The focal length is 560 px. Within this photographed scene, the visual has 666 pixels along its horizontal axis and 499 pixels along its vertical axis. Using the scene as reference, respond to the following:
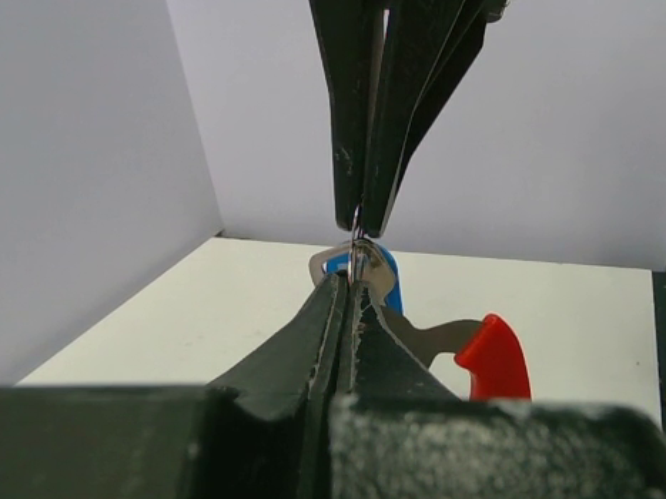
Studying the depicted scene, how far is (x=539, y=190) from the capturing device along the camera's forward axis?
2.518 feet

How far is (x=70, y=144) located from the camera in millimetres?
758

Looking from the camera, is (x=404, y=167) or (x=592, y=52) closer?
(x=404, y=167)

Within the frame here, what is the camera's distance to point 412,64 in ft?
0.431

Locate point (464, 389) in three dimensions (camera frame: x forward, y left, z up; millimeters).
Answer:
(572, -134, -143)

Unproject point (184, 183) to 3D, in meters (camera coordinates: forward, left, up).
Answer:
(0.960, 0.249, 0.113)

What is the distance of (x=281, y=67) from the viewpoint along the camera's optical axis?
0.853 meters

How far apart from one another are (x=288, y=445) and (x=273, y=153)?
90.9cm

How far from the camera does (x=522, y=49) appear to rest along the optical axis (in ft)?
2.266

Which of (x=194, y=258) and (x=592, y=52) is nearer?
(x=592, y=52)

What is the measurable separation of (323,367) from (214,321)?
27.38 inches

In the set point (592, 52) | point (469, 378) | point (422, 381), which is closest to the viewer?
point (422, 381)

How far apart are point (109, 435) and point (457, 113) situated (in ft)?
2.571

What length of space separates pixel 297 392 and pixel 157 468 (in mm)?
46

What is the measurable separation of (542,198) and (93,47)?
656mm

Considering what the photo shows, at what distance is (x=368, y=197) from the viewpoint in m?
0.153

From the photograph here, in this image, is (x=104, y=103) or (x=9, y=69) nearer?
(x=9, y=69)

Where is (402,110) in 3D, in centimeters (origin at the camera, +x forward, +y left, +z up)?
(13.8, -1.8, 3.5)

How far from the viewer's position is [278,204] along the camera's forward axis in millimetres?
981

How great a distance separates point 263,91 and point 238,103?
0.175 ft

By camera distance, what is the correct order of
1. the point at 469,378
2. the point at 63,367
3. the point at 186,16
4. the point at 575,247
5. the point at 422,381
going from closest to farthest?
1. the point at 422,381
2. the point at 469,378
3. the point at 63,367
4. the point at 575,247
5. the point at 186,16

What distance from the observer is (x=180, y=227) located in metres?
0.959

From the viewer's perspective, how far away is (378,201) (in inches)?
6.05
